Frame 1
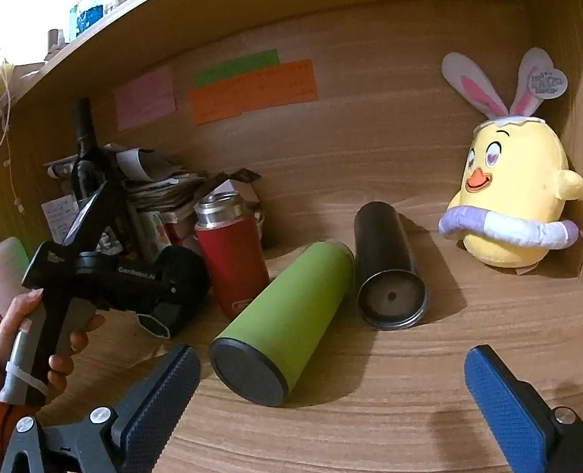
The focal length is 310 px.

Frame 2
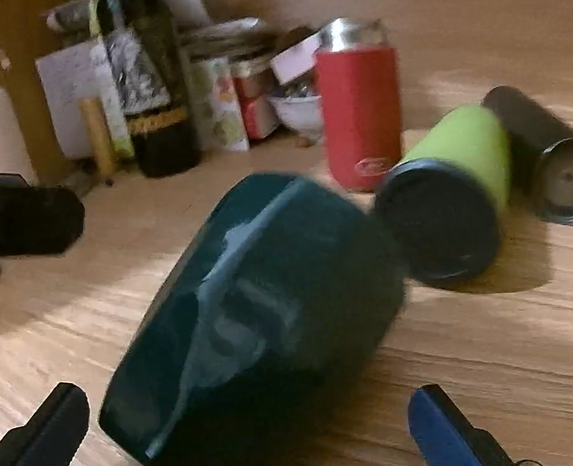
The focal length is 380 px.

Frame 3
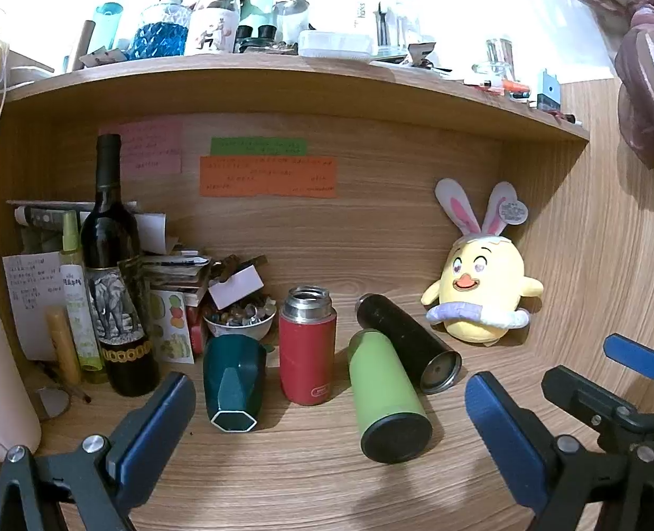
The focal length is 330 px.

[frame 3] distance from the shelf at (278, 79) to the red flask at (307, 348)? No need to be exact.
27 centimetres
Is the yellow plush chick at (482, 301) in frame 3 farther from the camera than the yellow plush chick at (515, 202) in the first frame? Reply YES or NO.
YES
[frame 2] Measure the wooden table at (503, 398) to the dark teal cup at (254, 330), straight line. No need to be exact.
11 centimetres
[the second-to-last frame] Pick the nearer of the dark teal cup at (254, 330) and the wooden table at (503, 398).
the dark teal cup
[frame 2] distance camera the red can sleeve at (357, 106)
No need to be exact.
26 centimetres
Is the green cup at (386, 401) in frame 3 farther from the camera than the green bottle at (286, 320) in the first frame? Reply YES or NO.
YES
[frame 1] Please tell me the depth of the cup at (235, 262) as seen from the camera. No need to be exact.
30 centimetres
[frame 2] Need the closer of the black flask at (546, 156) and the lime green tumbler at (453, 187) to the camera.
the lime green tumbler
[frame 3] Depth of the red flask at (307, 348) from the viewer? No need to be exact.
32 centimetres
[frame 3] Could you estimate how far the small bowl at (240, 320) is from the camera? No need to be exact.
43 centimetres
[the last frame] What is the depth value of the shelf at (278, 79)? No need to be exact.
27 centimetres
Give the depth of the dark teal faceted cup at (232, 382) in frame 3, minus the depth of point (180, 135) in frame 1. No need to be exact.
-21 centimetres
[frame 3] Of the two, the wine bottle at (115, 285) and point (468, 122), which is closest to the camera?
the wine bottle at (115, 285)
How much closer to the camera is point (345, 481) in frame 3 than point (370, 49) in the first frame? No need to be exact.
13 centimetres
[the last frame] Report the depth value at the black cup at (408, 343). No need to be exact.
40 centimetres
